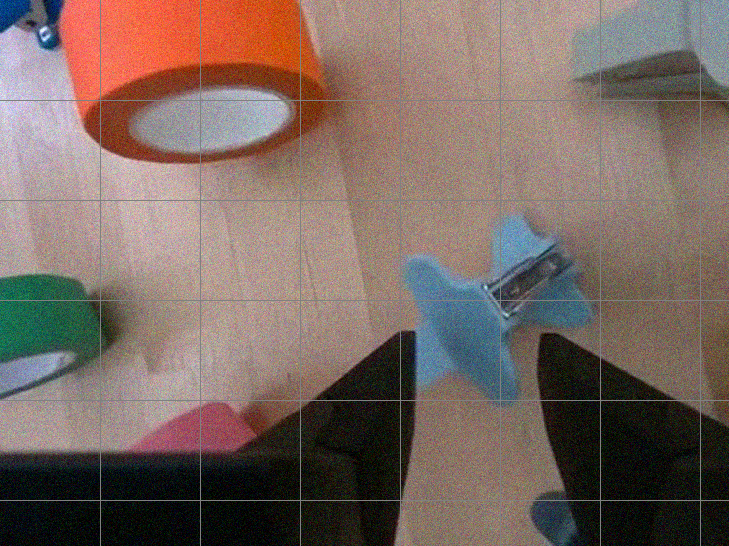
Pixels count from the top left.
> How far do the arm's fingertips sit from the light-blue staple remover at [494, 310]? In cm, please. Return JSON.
{"result_cm": 1.1}
